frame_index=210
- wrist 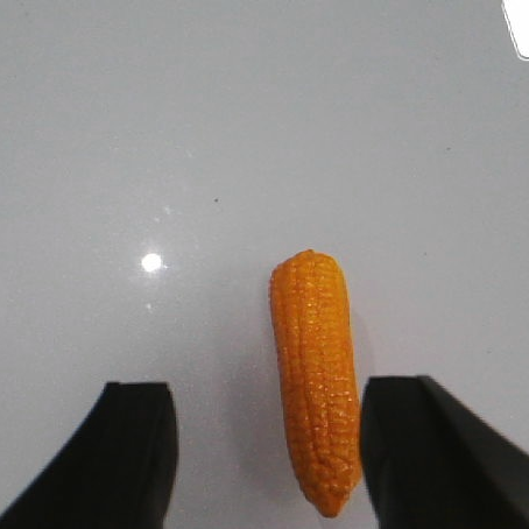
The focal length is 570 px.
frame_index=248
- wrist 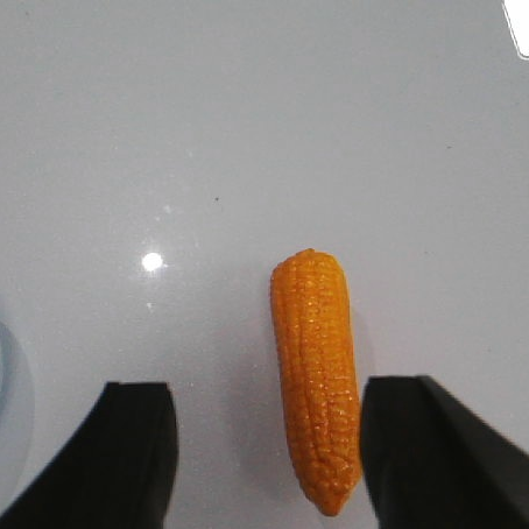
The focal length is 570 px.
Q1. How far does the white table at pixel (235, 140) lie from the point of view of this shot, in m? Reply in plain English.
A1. Maybe 0.415 m.

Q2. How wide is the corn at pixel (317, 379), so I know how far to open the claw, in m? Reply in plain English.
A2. Just about 0.038 m.

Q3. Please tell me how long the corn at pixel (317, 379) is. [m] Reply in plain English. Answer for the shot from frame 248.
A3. Looks like 0.136 m.

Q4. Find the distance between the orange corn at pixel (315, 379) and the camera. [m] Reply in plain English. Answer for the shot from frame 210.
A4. I'd say 0.280 m.

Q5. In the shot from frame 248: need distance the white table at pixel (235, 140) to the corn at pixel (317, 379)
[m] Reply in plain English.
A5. I'd say 0.204 m.

